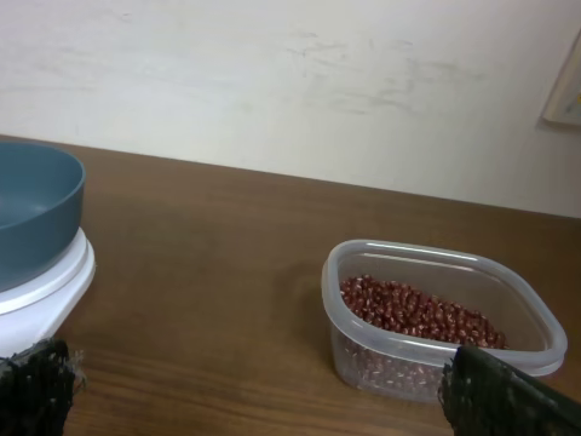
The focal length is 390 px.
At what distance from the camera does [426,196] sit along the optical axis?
0.631 m

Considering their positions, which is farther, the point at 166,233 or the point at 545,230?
the point at 545,230

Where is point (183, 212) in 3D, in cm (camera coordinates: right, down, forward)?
(-13.4, -0.7, 48.4)

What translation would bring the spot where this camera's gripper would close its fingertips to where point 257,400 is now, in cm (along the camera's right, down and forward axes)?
(-1.7, 9.4, 18.1)

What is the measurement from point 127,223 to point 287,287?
0.203 m

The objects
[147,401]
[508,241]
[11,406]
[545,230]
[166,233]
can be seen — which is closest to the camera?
[11,406]

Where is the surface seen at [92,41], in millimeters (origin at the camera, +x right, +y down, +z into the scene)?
(-285, -254, 544)

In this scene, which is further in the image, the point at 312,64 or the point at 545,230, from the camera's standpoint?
the point at 545,230

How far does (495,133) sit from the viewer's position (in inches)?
23.12

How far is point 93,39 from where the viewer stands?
1.780 ft

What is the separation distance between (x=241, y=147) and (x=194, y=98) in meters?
0.101

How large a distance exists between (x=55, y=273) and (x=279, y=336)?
0.613 ft

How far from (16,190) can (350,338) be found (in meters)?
0.326

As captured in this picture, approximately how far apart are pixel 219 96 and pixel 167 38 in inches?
4.15

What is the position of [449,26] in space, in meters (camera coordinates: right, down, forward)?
(0.206, -0.249, 0.521)

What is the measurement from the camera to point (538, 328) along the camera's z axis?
0.288 metres

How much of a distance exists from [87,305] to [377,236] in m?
0.336

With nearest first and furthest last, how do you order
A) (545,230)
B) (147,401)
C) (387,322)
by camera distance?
(147,401) → (387,322) → (545,230)

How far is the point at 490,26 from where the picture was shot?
0.520m

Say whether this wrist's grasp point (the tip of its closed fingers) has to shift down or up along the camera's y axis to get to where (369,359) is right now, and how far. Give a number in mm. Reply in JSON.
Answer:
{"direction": "down", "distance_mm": 59}

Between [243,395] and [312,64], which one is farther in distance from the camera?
[312,64]

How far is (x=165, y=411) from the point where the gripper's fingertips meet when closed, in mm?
203

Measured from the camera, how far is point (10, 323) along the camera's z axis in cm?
26.7

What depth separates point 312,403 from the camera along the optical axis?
0.281 meters

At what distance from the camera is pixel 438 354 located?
0.244 meters

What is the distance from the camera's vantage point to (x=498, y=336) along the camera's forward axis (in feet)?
1.042

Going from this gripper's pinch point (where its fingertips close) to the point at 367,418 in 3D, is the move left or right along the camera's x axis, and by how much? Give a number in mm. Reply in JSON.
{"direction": "right", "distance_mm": 60}
